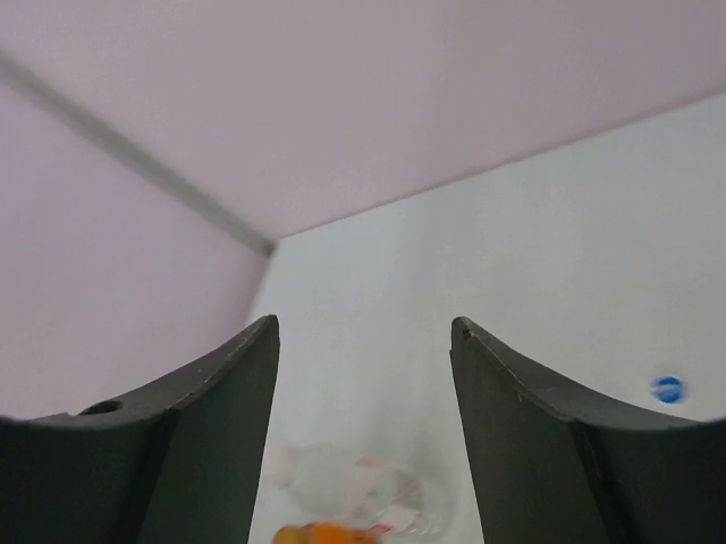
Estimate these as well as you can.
Question: If the gripper slid straight sideways into the white cap @ (280, 459), which side of the white cap @ (280, 459), as the camera sees it, would not take the hit, left or right?
A) right B) left
Answer: B

Question: Which answer, left or right, is the true side of the gripper where the white cap @ (280, 459) sits in the camera view?
A) right B) left
Answer: B

